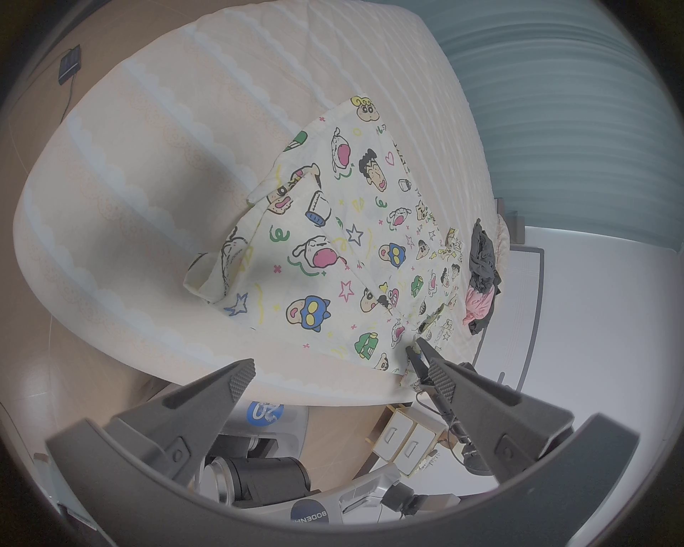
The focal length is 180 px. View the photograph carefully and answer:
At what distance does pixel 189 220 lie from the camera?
120mm

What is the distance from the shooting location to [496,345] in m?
1.157

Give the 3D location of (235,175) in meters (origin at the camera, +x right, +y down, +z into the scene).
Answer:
(-0.094, -0.088, 0.139)

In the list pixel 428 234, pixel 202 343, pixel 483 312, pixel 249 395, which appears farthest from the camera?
pixel 483 312

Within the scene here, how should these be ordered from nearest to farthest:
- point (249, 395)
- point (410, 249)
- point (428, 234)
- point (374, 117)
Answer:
point (249, 395)
point (374, 117)
point (410, 249)
point (428, 234)

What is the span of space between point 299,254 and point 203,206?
3.78 inches

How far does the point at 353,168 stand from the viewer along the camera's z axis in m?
0.220

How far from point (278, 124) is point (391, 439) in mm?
1689

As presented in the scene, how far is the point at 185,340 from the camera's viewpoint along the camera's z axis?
12.4 cm

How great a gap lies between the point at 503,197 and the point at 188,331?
226.9 cm

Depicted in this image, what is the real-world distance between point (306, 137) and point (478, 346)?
5.768 feet

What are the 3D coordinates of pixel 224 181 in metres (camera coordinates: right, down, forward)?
(-0.101, -0.080, 0.135)

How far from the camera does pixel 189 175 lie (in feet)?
0.373

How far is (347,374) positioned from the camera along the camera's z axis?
25.8 cm

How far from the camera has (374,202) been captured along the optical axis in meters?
0.251

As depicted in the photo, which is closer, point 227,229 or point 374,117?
point 227,229

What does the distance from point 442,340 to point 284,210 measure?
57.1 cm

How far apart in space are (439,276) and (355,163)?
1.122ft

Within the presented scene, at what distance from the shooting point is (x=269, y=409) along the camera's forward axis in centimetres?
36.4

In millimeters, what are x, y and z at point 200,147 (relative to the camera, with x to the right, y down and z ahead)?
(-119, -107, 114)

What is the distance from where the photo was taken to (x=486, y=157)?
1.111 metres

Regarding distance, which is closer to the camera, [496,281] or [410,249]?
[410,249]

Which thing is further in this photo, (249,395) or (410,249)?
(410,249)
